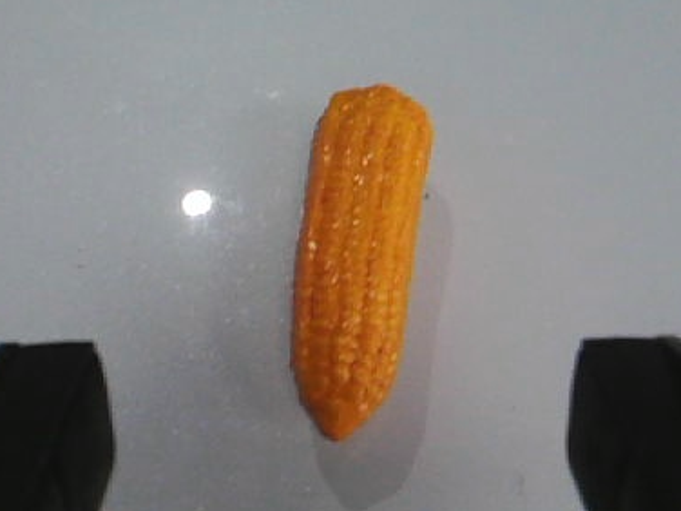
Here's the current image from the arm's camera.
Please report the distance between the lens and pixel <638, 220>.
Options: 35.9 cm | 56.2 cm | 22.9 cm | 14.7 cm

35.9 cm

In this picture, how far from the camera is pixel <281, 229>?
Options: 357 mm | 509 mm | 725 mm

357 mm

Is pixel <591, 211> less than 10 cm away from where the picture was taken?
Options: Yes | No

No

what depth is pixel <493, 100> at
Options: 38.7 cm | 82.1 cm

38.7 cm

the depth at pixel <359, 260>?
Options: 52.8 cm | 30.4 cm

30.4 cm

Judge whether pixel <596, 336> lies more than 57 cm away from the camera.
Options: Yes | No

No

